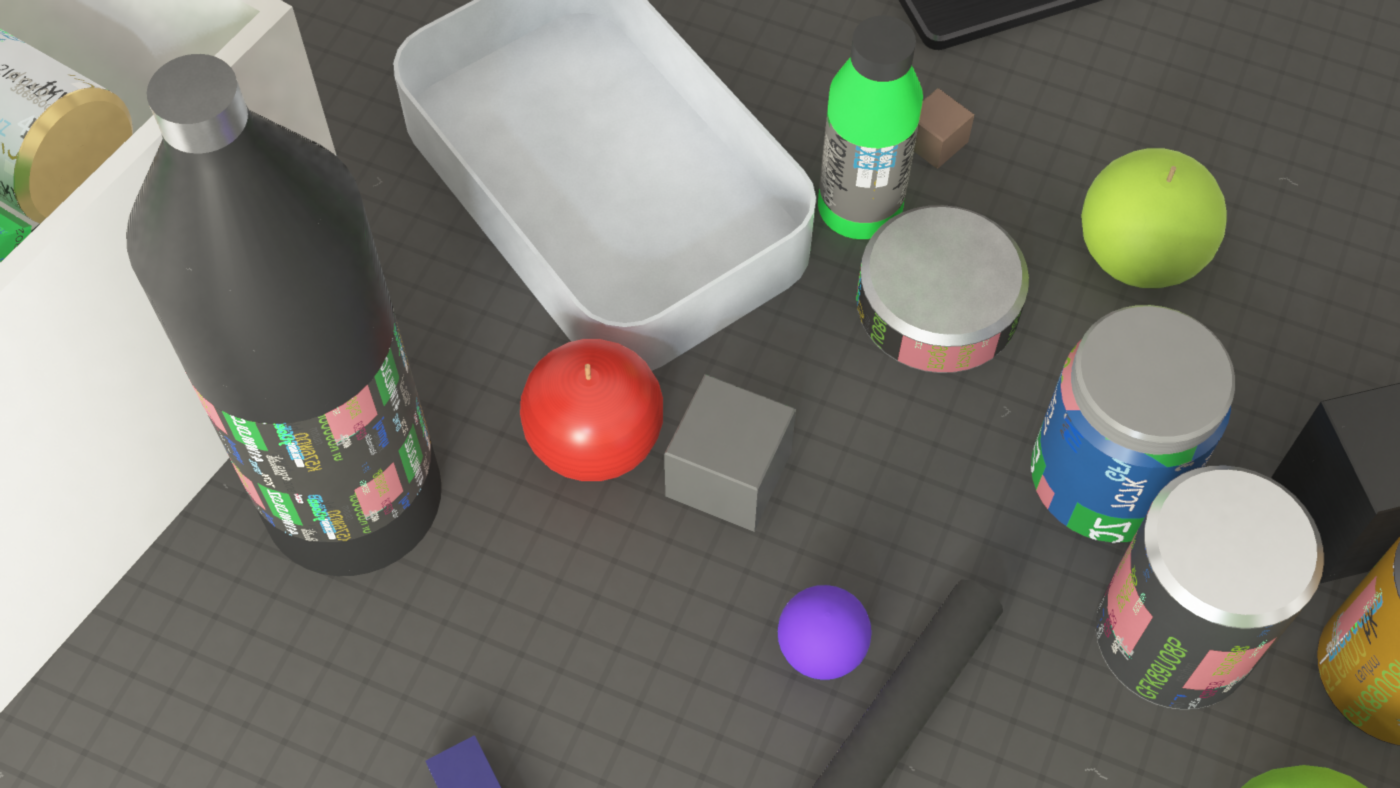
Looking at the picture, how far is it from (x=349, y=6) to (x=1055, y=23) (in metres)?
0.408

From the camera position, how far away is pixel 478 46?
97.2 cm

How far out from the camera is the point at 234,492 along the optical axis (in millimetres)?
852

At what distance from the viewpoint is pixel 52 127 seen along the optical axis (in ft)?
2.405

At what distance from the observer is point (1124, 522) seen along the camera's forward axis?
2.671 ft

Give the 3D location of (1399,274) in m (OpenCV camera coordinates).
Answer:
(0.370, -0.063, 0.916)

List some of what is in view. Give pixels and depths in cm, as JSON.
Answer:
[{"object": "block", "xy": [942, 128], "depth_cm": 93.0}, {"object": "tray", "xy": [607, 167], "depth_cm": 94.5}]

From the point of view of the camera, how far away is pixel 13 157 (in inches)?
28.80

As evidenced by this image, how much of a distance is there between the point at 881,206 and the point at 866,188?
20 mm

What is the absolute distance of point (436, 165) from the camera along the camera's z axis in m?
0.939

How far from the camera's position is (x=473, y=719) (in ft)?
2.612

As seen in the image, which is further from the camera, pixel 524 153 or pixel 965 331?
pixel 524 153

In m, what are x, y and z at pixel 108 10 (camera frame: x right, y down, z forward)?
(-0.275, -0.179, 0.807)

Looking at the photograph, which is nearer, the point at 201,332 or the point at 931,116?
the point at 201,332

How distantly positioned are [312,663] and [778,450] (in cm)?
24.0

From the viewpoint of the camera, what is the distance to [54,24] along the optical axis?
0.859m

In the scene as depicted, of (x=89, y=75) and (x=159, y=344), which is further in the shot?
(x=89, y=75)

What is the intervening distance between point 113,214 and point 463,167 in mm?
240
